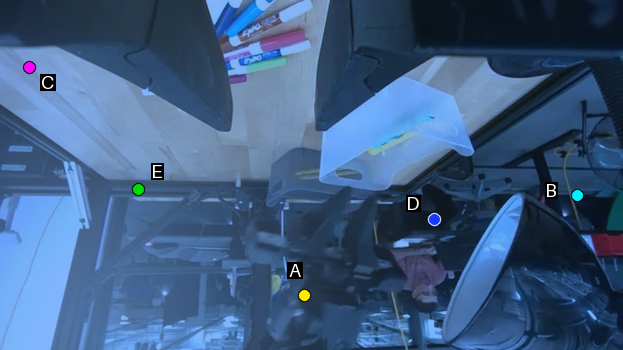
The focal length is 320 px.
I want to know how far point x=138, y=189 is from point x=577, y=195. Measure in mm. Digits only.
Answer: 4386
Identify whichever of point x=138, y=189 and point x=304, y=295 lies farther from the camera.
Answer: point x=138, y=189
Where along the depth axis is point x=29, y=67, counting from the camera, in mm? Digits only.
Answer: 355
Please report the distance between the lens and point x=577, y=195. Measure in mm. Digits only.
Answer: 3488
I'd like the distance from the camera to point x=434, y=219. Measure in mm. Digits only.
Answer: 2903
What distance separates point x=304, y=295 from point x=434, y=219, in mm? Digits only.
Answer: 2846
